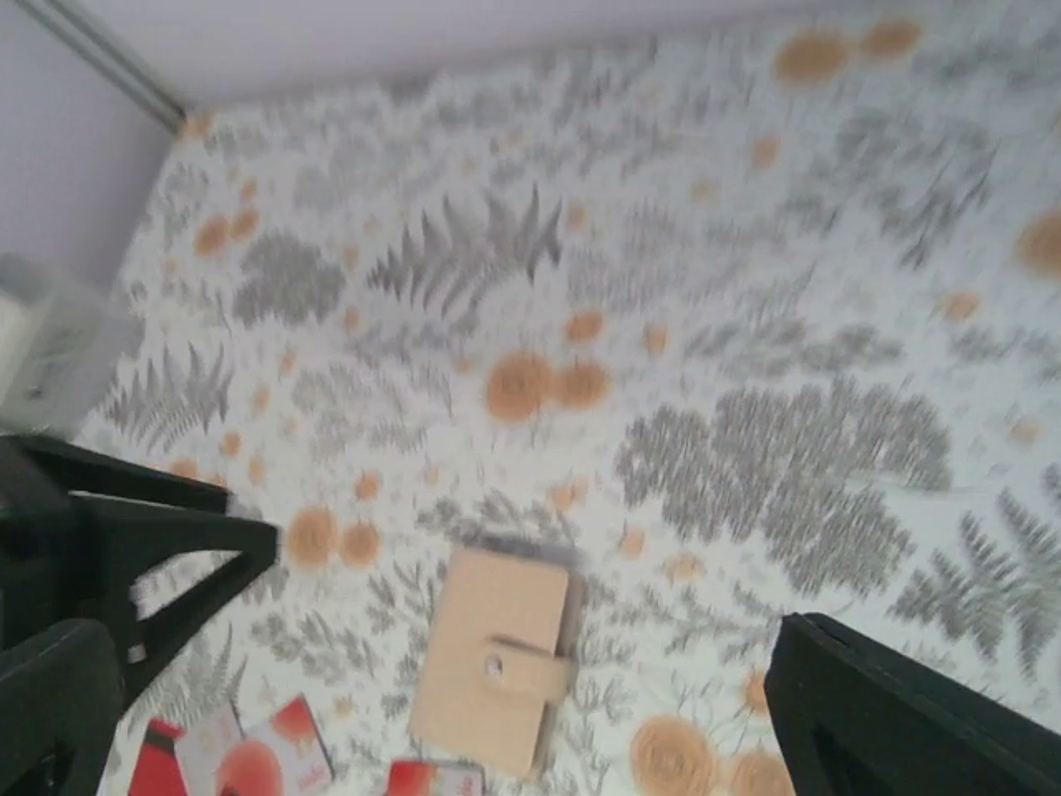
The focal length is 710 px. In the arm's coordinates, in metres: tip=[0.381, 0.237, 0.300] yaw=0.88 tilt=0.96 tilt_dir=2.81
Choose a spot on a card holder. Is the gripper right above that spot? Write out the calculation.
Card holder: at (498, 670)
Spot straight below the gripper: (746, 711)
Offset right in the picture: about -0.115 m
Offset up in the picture: about 0.021 m
Picture right, in the arm's axes = (cos(yaw), sin(yaw)) = (cos(0.88), sin(0.88)) = (0.637, 0.771)
Picture up, in the arm's axes = (-sin(yaw), cos(yaw)) = (-0.771, 0.637)
Move = offset right * picture right + offset up * picture up = -0.115 * (0.637, 0.771) + 0.021 * (-0.771, 0.637) = (-0.089, -0.075) m
Target = tip + move = (0.381, 0.237) + (-0.089, -0.075) = (0.292, 0.162) m
Length of the move = sqrt((-0.089)^2 + (-0.075)^2) = 0.116 m
Lined up (within 0.02 m)? 0.116 >= 0.02, so no
